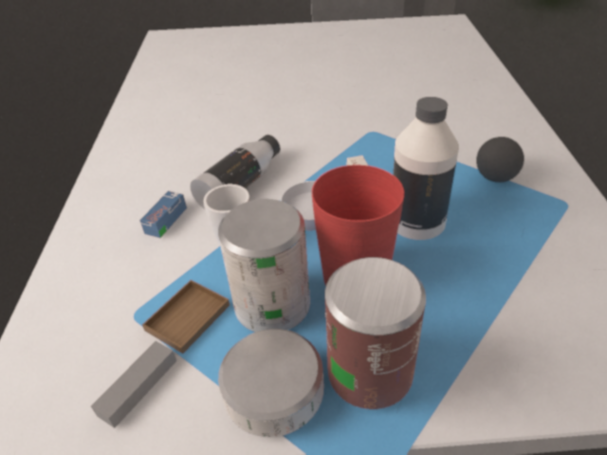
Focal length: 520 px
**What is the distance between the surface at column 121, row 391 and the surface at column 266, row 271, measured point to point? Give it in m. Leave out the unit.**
0.156

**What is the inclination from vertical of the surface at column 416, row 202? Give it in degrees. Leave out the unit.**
0

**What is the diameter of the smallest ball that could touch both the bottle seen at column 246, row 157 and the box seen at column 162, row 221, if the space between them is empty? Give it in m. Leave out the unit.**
0.009

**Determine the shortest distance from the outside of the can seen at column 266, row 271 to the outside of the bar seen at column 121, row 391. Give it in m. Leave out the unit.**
0.066

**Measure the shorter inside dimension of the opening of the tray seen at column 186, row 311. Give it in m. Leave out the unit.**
0.047

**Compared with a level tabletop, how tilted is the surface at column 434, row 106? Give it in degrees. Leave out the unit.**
1

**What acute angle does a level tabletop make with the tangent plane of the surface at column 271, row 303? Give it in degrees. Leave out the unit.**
90

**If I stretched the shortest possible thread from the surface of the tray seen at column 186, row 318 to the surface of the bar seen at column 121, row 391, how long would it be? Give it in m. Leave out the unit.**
0.008

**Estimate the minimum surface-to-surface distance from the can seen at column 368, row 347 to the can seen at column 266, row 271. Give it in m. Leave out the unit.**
0.045

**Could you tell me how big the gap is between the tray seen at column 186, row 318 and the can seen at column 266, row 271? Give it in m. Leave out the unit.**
0.006

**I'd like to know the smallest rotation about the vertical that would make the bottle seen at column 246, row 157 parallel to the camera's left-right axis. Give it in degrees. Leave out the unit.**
55

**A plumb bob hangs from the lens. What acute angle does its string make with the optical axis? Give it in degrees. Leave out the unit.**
48

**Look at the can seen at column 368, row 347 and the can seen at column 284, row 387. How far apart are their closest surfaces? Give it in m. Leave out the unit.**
0.005

